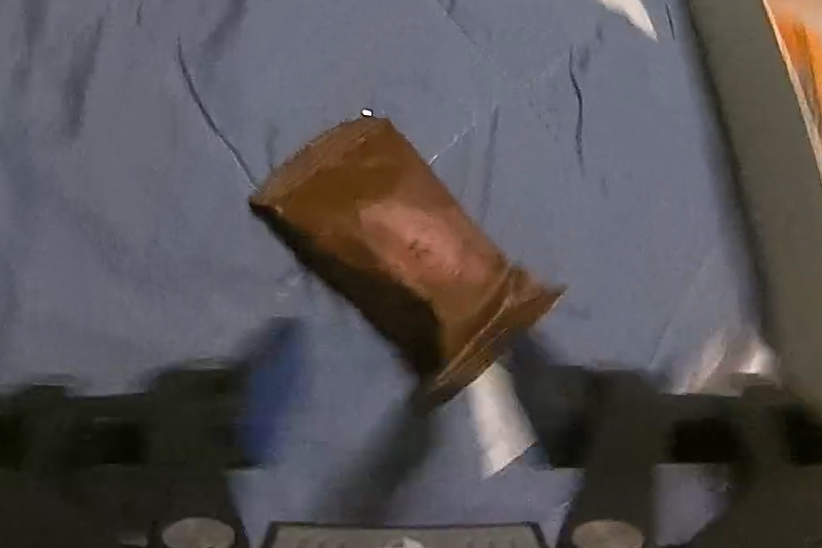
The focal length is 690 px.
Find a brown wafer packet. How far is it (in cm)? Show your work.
Position in the image: (355, 202)
Edge pixels: (303, 146), (498, 353)
Apparent size = √((498 − 303)² + (353 − 146)²) = 284 px
True size ≈ 8.5 cm
Distance = focal length × true size ÷ apparent size = 690 × 8.5 ÷ 284 = 20.7 cm
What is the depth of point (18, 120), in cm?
17.7
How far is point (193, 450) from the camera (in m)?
0.079
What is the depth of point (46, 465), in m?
0.072
